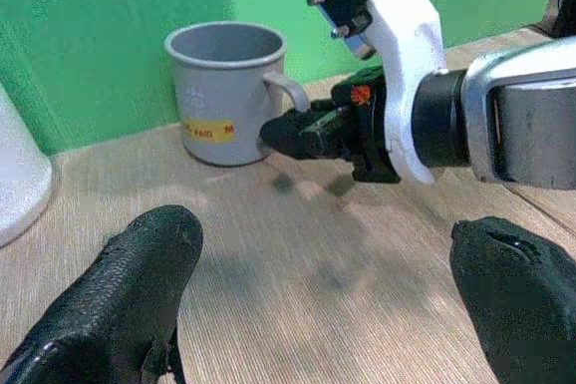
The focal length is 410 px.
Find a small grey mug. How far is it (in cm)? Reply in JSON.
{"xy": [230, 82], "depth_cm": 25.2}
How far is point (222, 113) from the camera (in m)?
0.267
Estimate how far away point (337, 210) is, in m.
0.267
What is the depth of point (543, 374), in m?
0.067
